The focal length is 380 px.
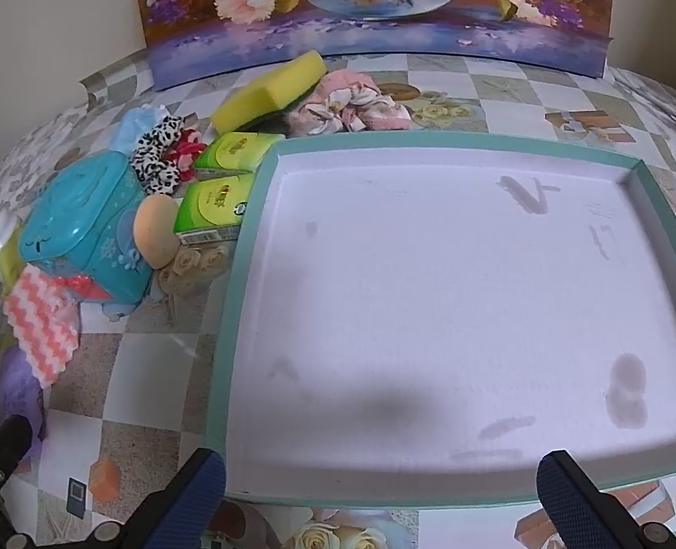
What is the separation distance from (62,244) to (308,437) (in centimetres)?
18.0

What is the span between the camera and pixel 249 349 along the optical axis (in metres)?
0.21

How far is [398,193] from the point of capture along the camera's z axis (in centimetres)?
25.7

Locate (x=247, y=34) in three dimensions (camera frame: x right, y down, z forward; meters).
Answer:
(-0.120, -0.309, 0.399)

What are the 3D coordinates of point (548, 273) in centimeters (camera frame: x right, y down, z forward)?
(12.9, -0.5, 20.8)

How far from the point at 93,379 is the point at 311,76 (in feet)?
0.92

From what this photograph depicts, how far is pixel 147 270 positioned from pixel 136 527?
21.6 centimetres

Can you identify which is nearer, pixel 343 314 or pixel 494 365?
pixel 494 365

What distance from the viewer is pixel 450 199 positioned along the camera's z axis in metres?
0.25

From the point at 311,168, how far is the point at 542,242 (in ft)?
0.57

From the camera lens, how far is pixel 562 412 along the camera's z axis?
0.16m

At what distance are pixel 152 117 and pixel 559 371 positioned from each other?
1.433ft

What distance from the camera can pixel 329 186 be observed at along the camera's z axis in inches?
10.59

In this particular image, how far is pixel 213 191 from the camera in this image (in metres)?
0.26

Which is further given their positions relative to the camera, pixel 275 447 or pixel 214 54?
pixel 214 54

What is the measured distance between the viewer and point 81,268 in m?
0.20

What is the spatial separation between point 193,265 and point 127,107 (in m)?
0.38

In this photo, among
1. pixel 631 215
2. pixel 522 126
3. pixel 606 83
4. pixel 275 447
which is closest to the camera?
pixel 275 447

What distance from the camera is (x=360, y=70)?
0.38m

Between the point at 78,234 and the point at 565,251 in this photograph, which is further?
the point at 565,251

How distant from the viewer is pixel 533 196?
0.24 metres

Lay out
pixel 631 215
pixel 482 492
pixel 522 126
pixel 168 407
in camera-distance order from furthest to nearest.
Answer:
1. pixel 522 126
2. pixel 631 215
3. pixel 168 407
4. pixel 482 492

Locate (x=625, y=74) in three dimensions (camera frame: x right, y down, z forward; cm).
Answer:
(39.6, -32.2, 37.2)
